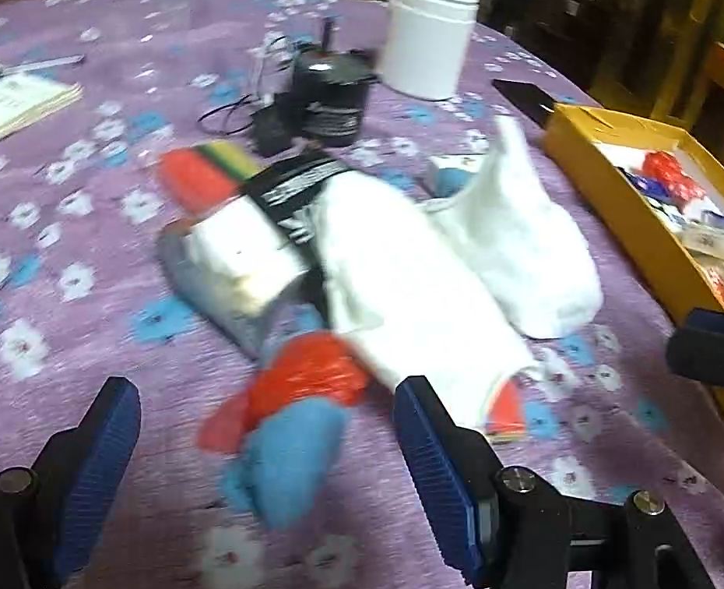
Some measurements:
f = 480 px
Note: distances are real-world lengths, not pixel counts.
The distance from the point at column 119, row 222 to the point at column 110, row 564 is 18 centimetres.
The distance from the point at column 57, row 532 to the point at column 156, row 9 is 61 centimetres.
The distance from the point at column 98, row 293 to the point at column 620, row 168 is 41 centimetres.
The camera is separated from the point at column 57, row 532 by 6 centimetres.
